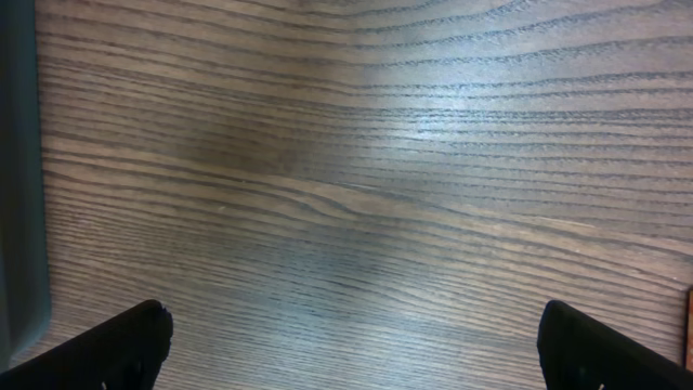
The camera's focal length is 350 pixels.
What distance separates pixel 357,112 from the camera?
Maybe 7.0 inches.
From where this photo was taken, how far away is the counter at 357,163?
Looks like 7.2 inches.
I want to know how far pixel 277,277 is from the camera.
Depth: 8.0 inches.
Quick one: depth of pixel 463,219?
I'd say 7.4 inches.
What's the straight distance from pixel 655,294 over to the counter at 357,163?
Roughly 7.1 inches.
What is the distance between the camera and pixel 508,243?
Estimated at 7.5 inches.
